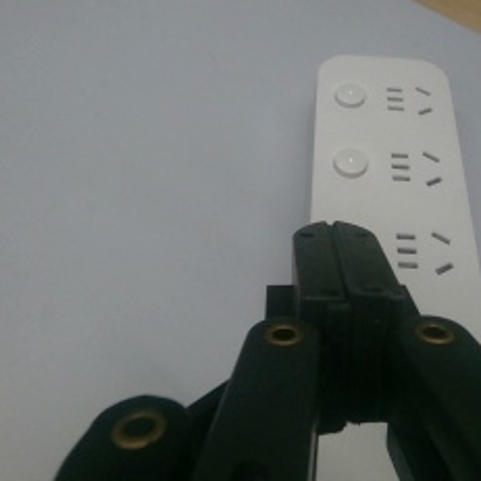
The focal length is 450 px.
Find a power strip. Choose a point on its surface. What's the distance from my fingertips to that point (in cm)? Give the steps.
Where the fingertips would meet: pixel (315, 265), depth ≈ 11.2 cm
Power strip: pixel (386, 169), depth ≈ 19.2 cm
Forward = object depth - fingertip depth = 19.2 - 11.2 = 8.0 cm
Right of the fingertips ≈ 3.6 cm
Down from the fingertips ≈ -3.5 cm
Total distance = √(forward² + right² + down²) = √(8.0² + 3.6² + (-3.5)²) = 9.4 cm
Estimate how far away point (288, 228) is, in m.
0.215
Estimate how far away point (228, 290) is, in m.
0.199
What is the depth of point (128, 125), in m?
0.247
